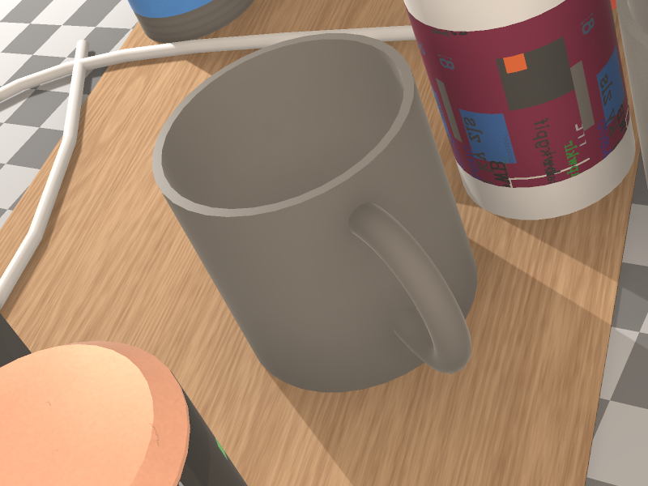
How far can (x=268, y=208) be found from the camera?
0.944ft

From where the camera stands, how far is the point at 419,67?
447 millimetres

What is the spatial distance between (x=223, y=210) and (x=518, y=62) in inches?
3.87

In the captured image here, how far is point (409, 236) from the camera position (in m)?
0.280

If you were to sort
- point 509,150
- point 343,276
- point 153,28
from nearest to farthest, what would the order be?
point 343,276
point 509,150
point 153,28

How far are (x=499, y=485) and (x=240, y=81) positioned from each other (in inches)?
5.79

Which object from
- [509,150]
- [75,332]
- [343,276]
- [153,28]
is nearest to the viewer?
[343,276]

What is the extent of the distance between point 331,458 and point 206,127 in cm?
11.0

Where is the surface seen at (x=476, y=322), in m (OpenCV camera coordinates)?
(0.048, 0.025, 0.341)

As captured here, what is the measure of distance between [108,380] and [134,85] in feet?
1.145

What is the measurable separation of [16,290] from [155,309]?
0.069 metres

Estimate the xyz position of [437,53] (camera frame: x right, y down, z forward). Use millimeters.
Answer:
(34, -57, 331)

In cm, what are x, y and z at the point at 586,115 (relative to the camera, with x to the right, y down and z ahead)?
(8.1, -3.9, 33.8)

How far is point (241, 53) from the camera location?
0.500m

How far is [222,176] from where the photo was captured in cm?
35.6

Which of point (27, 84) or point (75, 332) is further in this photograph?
point (27, 84)

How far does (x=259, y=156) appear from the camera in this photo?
36.4 centimetres

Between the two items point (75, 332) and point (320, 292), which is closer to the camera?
point (320, 292)

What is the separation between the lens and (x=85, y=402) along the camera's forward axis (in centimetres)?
17.8

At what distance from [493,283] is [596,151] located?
5.3cm

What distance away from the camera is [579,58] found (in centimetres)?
32.5

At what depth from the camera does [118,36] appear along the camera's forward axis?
0.552 metres
